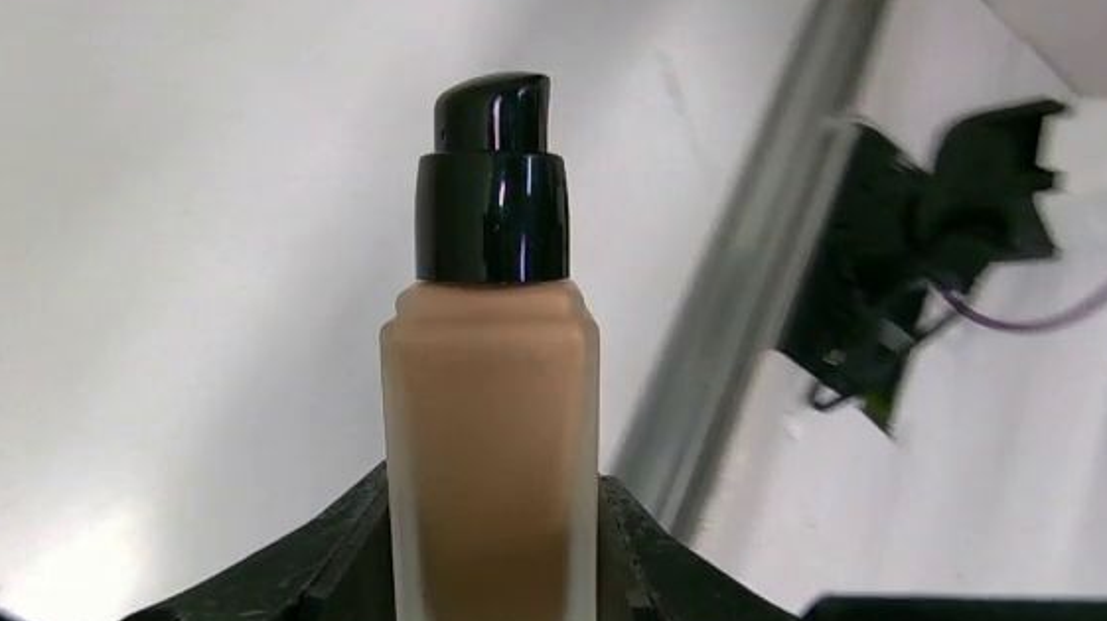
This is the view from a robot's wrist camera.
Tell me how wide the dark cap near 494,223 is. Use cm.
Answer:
~2 cm
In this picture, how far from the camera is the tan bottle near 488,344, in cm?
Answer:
~11 cm
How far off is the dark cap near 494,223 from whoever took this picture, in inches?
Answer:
~4 in
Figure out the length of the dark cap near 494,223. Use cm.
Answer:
~3 cm
